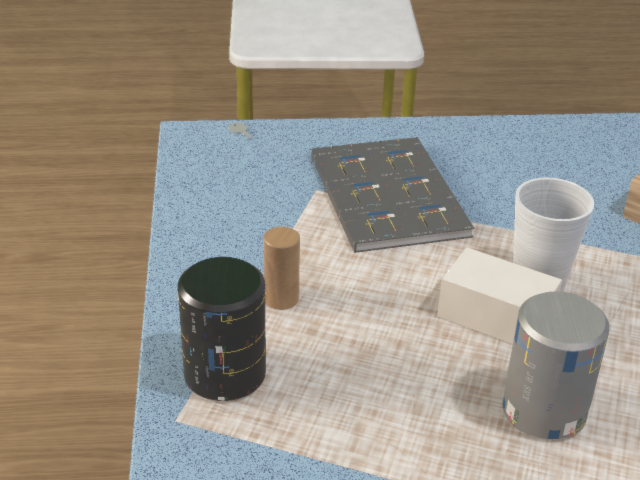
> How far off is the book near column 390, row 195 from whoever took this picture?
4 feet
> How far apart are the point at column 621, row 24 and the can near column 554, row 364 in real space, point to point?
10 feet
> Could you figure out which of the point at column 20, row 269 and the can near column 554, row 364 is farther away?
the point at column 20, row 269
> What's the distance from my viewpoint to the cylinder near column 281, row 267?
3 feet
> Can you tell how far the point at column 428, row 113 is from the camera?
10 feet
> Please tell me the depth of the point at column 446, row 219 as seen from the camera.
4 feet
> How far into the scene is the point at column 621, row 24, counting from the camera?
12 feet
